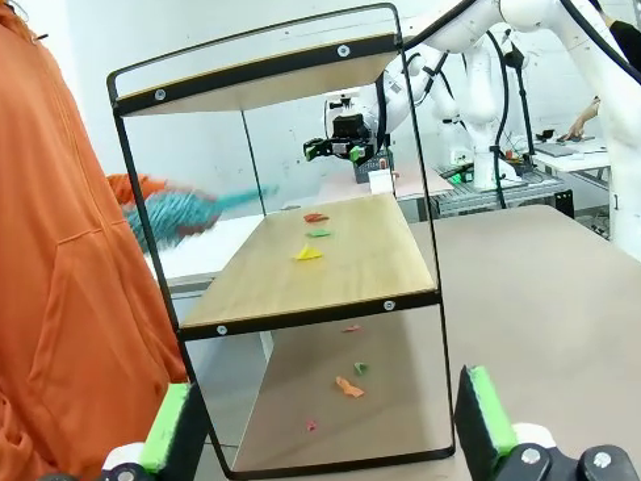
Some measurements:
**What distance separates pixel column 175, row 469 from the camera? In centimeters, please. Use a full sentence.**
Relative to the camera, pixel column 175, row 469 sits at a depth of 10.3cm.

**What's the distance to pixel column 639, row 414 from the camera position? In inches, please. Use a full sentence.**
The range from the camera to pixel column 639, row 414 is 13.9in.

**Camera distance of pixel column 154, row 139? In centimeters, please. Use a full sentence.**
Looking through the camera, pixel column 154, row 139 is about 252.4cm away.

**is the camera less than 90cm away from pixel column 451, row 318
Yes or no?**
yes

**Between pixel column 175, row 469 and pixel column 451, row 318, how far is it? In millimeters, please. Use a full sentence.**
Between pixel column 451, row 318 and pixel column 175, row 469, the distance is 569mm.

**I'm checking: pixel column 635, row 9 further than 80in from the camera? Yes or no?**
yes

